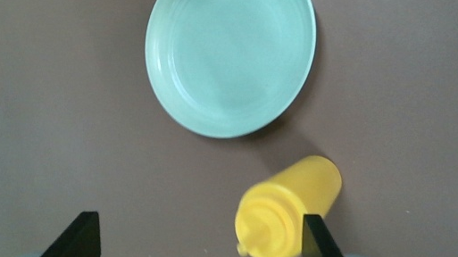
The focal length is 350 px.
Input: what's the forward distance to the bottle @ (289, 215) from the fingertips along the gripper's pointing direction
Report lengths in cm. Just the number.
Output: 3.5
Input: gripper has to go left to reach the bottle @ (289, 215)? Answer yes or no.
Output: No.
